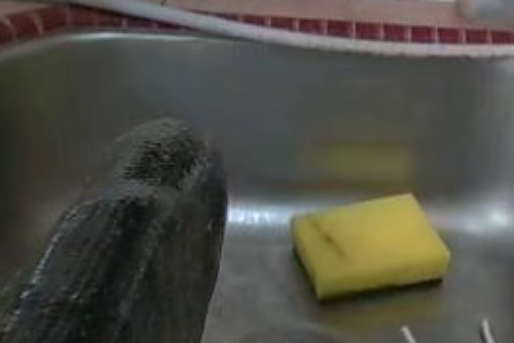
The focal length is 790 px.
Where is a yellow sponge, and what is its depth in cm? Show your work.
Position in the image: (369, 245)
Opposite edges: (297, 260), (438, 235)
Size in pixels = √((438 − 297)² + (260 − 235)²) = 143 px
Physical size ≈ 10.0 cm
Distance = focal length × physical size / size in pixels = 790 × 10.0 / 143 = 55.2 cm
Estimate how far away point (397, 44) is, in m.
0.533
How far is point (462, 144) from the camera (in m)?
0.569
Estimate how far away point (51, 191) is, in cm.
51.6
